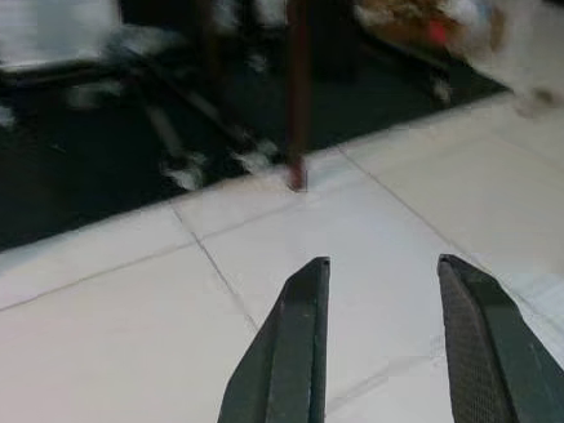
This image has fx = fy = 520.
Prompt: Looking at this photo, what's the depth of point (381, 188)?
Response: Somewhere near 129.9 cm.

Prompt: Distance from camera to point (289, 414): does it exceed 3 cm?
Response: Yes.

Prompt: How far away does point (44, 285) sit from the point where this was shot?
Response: Close to 108.4 cm.

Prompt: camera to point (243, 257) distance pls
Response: About 113.3 cm from the camera.

